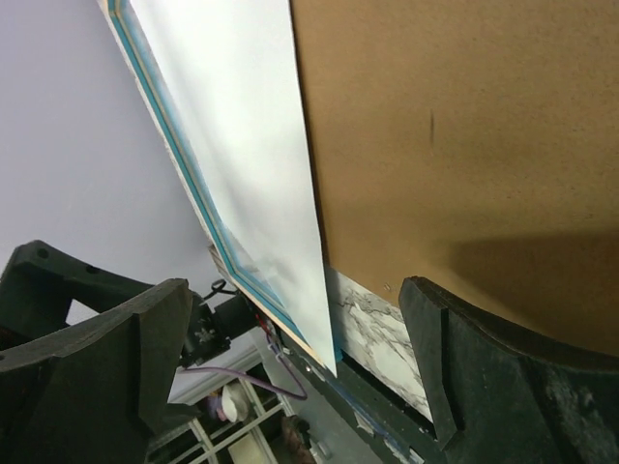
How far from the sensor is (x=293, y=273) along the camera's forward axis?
13.73 inches

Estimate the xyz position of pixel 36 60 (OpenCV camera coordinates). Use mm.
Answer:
(-506, -319, 688)

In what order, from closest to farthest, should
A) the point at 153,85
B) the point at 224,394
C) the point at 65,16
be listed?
the point at 153,85 → the point at 65,16 → the point at 224,394

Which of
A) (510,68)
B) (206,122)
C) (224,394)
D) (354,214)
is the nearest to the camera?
(510,68)

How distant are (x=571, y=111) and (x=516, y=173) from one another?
22 millimetres

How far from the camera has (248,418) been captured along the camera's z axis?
8.429ft

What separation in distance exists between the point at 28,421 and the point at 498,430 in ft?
0.281

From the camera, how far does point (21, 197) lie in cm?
71.2

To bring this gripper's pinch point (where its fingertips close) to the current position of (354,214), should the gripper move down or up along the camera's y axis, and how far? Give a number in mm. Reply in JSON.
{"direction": "up", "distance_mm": 30}

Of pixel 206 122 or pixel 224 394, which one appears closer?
pixel 206 122

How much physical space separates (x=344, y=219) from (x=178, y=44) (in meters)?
0.255

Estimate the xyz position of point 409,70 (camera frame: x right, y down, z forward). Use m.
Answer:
(0.032, -0.054, 0.124)

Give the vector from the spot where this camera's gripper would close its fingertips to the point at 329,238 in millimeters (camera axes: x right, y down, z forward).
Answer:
(17, -17, 94)

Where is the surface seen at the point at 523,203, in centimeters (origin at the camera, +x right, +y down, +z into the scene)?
(6.1, -0.9, 10.9)

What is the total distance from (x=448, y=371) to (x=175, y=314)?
0.088 meters

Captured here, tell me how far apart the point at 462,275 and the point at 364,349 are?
16.5 centimetres

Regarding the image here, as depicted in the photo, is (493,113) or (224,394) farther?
(224,394)

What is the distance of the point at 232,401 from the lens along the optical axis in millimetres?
2395

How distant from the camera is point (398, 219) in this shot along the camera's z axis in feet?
0.551

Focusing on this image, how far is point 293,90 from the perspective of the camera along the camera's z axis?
195mm

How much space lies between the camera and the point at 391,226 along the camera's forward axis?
17.5 centimetres

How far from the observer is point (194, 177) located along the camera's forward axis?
57.7cm

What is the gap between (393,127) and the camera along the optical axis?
143mm

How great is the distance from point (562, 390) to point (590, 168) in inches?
2.36

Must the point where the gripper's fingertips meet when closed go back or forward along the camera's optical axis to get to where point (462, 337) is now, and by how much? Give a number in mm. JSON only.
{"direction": "back", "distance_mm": 58}

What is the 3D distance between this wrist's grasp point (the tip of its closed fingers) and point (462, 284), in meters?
0.066

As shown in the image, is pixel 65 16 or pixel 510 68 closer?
pixel 510 68
